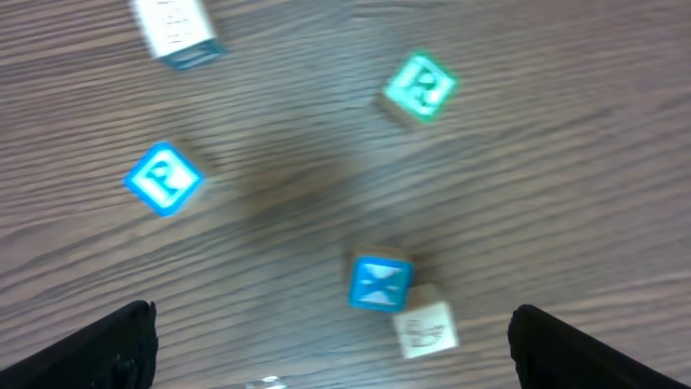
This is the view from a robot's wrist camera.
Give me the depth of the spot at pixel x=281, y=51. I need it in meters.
0.206 meters
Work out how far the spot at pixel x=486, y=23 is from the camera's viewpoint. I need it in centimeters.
21.0 centimeters
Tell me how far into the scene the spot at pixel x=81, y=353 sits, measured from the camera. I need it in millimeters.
66 millimeters
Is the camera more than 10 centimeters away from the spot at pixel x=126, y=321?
No
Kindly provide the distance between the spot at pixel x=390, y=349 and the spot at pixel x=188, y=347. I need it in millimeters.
131 millimeters
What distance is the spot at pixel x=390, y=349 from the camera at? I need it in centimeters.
23.1 centimeters
